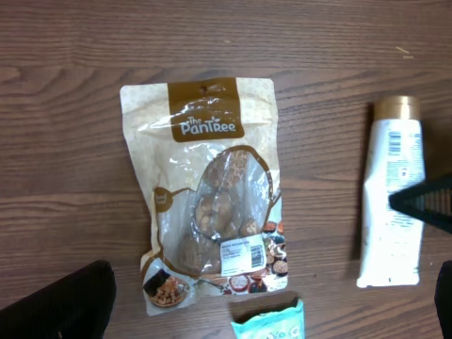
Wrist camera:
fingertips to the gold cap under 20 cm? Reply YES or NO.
NO.
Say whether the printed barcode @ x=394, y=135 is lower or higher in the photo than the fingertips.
Higher.
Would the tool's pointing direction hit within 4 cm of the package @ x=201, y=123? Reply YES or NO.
NO.
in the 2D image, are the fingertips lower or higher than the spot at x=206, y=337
Higher.
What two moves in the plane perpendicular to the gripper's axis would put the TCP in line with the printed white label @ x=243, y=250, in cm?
2.8 cm to the left; 14.1 cm down.
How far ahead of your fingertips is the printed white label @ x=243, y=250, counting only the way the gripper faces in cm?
Roughly 17.5 cm.
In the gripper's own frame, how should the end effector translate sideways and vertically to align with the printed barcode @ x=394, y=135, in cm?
13.4 cm to the right; 3.9 cm down.
